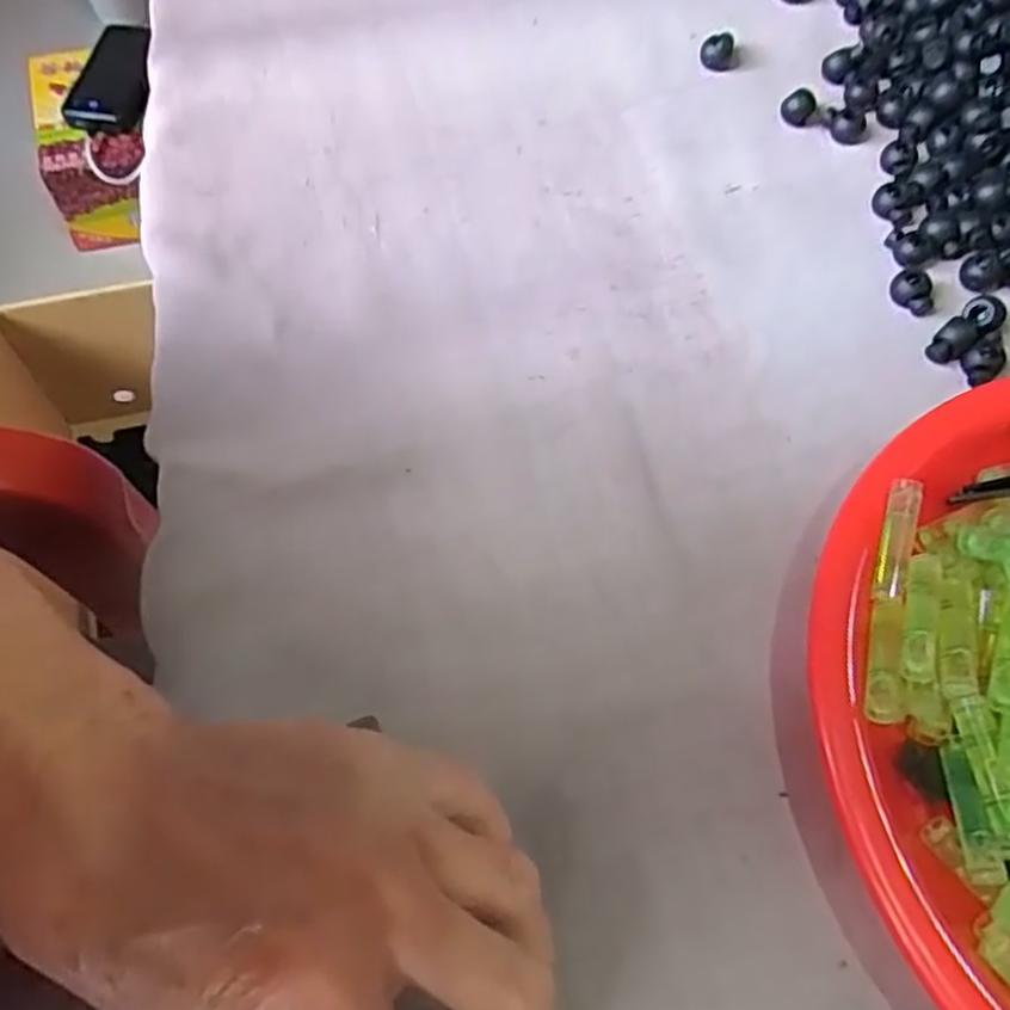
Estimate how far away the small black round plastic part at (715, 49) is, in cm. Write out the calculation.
Edge pixels: (717, 32), (717, 72)
True span ≈ 2.0 cm
Span in pixels = 72 − 32 = 40 px
Focal length ≈ 840 px
Depth = focal length × true span / span in pixels = 840 × 2.0 / 40 = 42.0 cm
